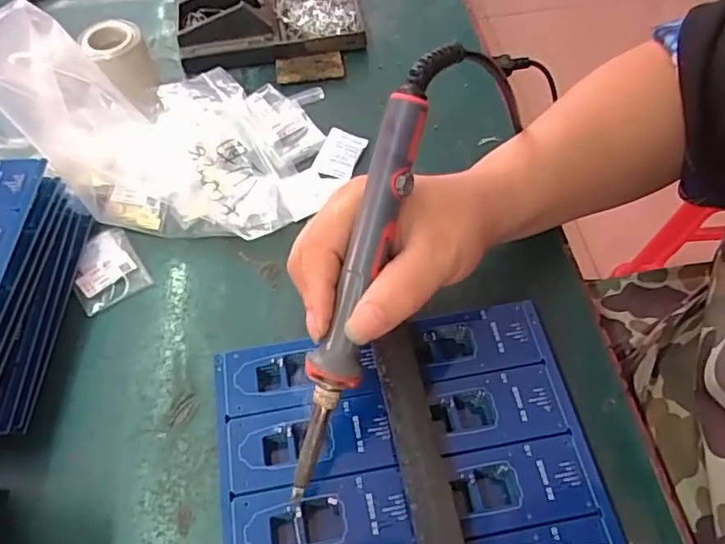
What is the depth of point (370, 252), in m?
0.26
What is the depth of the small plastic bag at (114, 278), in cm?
39.6
